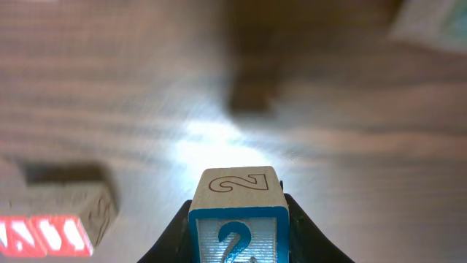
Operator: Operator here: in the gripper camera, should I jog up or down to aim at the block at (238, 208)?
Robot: Up from the camera's view.
